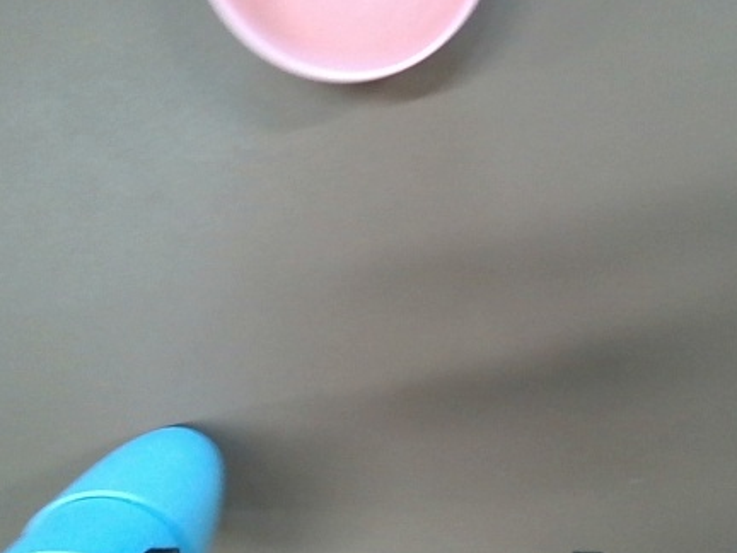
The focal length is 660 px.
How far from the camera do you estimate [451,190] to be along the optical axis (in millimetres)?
373

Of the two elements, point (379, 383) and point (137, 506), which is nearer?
point (137, 506)

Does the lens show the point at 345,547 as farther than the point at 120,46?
Yes

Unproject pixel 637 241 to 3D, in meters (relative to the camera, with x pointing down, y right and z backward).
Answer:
(-0.020, 0.155, -0.371)

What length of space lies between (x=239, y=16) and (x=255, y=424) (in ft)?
0.729

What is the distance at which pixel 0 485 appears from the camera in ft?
1.341

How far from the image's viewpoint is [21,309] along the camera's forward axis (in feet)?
1.290

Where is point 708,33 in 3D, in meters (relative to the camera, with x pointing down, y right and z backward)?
(-0.133, 0.186, -0.354)

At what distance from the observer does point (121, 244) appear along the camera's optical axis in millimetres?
386

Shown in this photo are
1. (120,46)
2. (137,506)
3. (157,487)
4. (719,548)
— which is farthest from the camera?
(719,548)

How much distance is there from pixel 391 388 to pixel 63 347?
0.191 m

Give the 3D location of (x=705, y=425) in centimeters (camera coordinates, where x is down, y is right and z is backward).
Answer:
(9.2, 20.8, -38.5)

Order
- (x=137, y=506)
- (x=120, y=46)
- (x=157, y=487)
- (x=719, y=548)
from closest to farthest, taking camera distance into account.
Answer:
(x=137, y=506), (x=157, y=487), (x=120, y=46), (x=719, y=548)

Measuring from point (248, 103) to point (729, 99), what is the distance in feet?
0.872

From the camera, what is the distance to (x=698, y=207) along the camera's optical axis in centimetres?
36.7

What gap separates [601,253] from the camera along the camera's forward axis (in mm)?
374

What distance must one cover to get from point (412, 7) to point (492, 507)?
29.0 centimetres

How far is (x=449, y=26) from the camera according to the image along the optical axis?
1.010 feet

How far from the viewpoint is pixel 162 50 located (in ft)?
1.215

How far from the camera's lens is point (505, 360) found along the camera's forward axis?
38.5 cm

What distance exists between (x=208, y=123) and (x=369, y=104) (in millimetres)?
88

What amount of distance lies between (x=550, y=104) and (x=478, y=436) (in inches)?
7.73

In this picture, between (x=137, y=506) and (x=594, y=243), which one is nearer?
(x=137, y=506)
